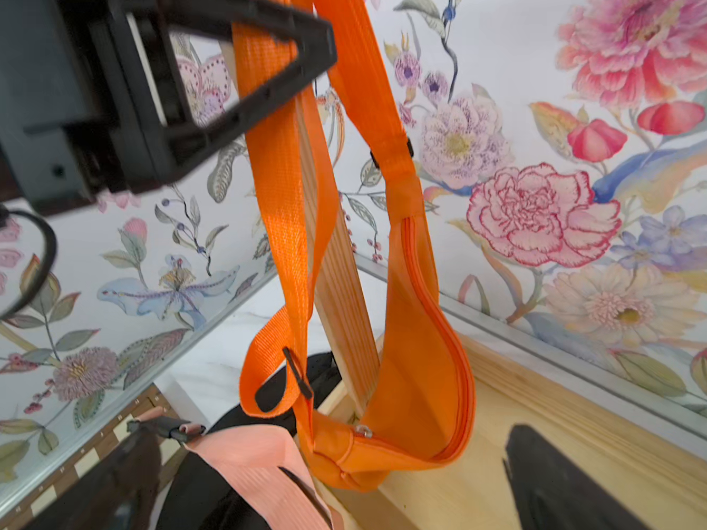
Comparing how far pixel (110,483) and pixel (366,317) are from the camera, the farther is pixel (366,317).
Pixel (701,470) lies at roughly thirty-two centimetres from the camera.
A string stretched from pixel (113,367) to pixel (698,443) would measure seventy-five centimetres.
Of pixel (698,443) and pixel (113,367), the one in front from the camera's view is pixel (698,443).
